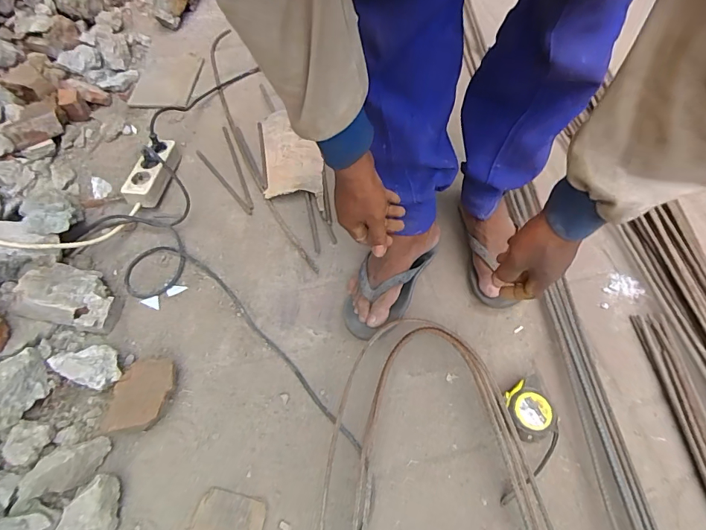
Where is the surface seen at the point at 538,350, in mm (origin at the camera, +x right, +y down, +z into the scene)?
(294, 135, 663)

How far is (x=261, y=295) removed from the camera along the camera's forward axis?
739 mm

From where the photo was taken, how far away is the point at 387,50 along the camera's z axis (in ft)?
1.492

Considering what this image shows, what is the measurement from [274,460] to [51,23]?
45.39 inches

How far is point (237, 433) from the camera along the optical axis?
0.623 m

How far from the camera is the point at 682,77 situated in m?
0.257

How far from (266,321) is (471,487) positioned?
399mm

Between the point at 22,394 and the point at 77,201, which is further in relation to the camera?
the point at 77,201

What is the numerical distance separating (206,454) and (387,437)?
0.265 m

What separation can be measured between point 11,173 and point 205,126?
0.396 meters

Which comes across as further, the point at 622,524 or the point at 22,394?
the point at 22,394

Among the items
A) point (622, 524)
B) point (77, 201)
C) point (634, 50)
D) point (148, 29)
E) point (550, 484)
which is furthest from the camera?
point (148, 29)

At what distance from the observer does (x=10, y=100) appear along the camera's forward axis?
928 mm

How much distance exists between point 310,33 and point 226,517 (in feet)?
1.940

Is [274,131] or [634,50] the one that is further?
[274,131]

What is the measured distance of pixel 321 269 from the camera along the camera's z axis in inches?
29.83

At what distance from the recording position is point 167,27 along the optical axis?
3.661 feet

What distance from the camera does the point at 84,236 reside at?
0.775 metres

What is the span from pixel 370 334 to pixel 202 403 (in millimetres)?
283

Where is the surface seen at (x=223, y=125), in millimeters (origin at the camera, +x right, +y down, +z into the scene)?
(-289, -311, 931)

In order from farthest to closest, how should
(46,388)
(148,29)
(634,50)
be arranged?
(148,29) → (46,388) → (634,50)

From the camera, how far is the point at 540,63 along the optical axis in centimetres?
45.4

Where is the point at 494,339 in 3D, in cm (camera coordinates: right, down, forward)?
(23.1, 12.2, 68.3)
